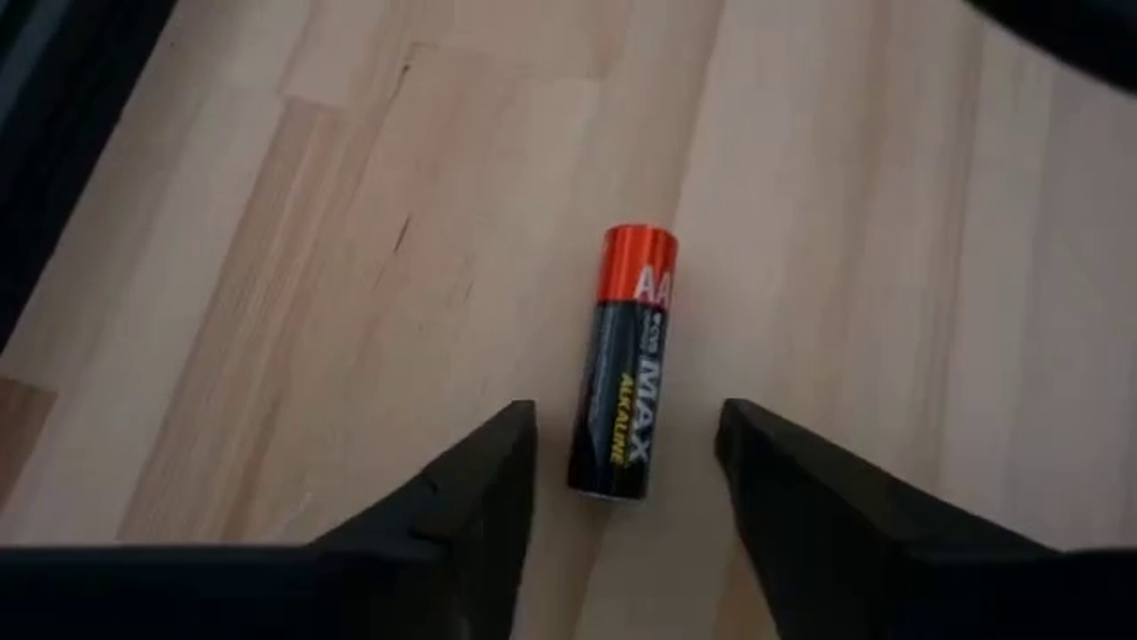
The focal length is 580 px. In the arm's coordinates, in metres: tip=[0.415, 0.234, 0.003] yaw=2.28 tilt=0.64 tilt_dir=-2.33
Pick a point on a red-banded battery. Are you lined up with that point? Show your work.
Red-banded battery: at (626, 361)
Going straight down, the gripper lands at: (625, 425)
Offset right in the picture ≈ 0.001 m
Offset up in the picture ≈ 0.009 m
Picture right, in the arm's axes = (cos(yaw), sin(yaw)) = (cos(2.28), sin(2.28)) = (-0.651, 0.759)
Picture up, in the arm's axes = (-sin(yaw), cos(yaw)) = (-0.759, -0.651)
Move = offset right × picture right + offset up × picture up = 0.001 × (-0.651, 0.759) + 0.009 × (-0.759, -0.651) = (-0.007, -0.005) m
Target = tip + move = (0.415, 0.234) + (-0.007, -0.005) = (0.408, 0.229) m
Distance to move = √((-0.007)² + (-0.005)²) = 0.009 m
Lined up (within 0.02 m)? 0.009 < 0.02, so yes
